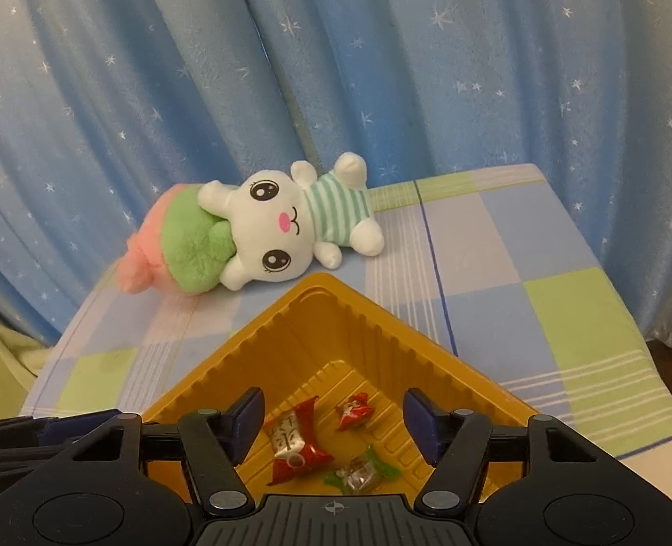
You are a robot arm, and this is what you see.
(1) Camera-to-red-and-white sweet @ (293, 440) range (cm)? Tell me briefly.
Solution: It's 21.8cm away.
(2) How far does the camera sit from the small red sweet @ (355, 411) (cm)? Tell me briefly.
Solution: It's roughly 23.1cm from the lens.
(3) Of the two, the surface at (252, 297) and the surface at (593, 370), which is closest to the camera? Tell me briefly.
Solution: That would be the surface at (593, 370).
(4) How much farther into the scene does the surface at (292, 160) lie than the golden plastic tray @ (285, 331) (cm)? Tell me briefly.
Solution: It's 25.5cm deeper.
